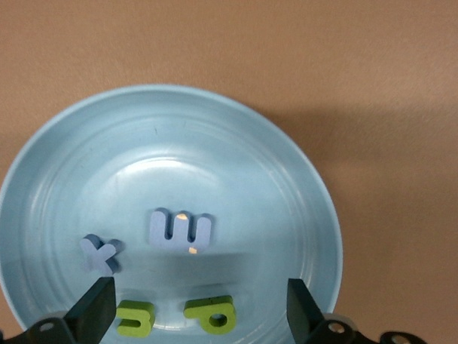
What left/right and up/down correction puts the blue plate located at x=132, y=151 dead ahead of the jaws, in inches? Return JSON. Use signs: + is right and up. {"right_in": -1.6, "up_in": 3.2}
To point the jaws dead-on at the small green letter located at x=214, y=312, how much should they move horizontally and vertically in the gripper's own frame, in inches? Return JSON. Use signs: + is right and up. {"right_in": 0.3, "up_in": -0.8}
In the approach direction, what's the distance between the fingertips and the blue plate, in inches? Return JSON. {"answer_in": 0.6}
